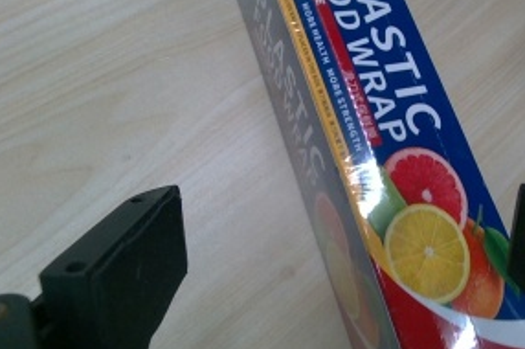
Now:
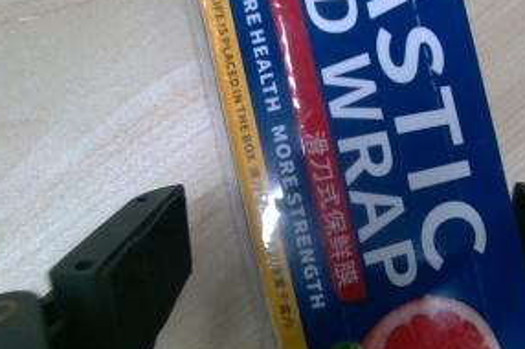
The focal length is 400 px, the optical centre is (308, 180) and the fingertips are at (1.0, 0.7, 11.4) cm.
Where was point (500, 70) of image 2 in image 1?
[449, 73]
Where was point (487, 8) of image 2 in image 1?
[435, 38]
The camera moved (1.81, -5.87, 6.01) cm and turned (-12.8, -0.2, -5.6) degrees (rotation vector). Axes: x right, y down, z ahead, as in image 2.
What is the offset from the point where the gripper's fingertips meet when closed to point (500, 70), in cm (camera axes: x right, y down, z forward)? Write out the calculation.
In image 1: (449, 73)
Lens distortion: small
Corrected for the turn = (449, 73) rotated by (12.8, 0.2, 5.6) degrees = (478, -14)
Shift in y = -14 - 70 = -84 px
Pixels from centre = -14 - 180 = -194 px
Depth = (focal length · move down - pixels from centre · move ahead) / shift = (400 · (-5.87) - (-194) · 6.01) / (-84) = (-2348 - (-1165.94)) / (-84) = -1182.06 / (-84) = 14.1 cm
Right of the camera = (x - centre x) · depth / focal length = (500 - 308) · 14.1 / 400 = 6.8 cm
Down from the camera = (y - centre y) · depth / focal length = (70 - 180) · 14.1 / 400 = -3.9 cm
From the fingertips = (right, down, depth) - fingertips = (6.8, -3.9, 14.1) - (1.0, 0.7, 11.4) = (5.8, -4.6, 2.7) cm
Between the fingers? no
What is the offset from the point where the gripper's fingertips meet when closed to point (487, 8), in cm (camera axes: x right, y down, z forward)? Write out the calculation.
In image 1: (435, 38)
Lens distortion: small
Corrected for the turn = (435, 38) rotated by (12.8, 0.2, 5.6) degrees = (470, -58)
Shift in y = -58 - 8 = -66 px
Pixels from centre = -58 - 180 = -238 px
Depth = (focal length · move down - pixels from centre · move ahead) / shift = (400 · (-5.87) - (-238) · 6.01) / (-66) = (-2348 - (-1430.38)) / (-66) = -917.62 / (-66) = 13.9 cm
Right of the camera = (x - centre x) · depth / focal length = (487 - 308) · 13.9 / 400 = 6.2 cm
Down from the camera = (y - centre y) · depth / focal length = (8 - 180) · 13.9 / 400 = -6.0 cm
From the fingertips = (right, down, depth) - fingertips = (6.2, -6.0, 13.9) - (1.0, 0.7, 11.4) = (5.2, -6.7, 2.5) cm
Between the fingers? no
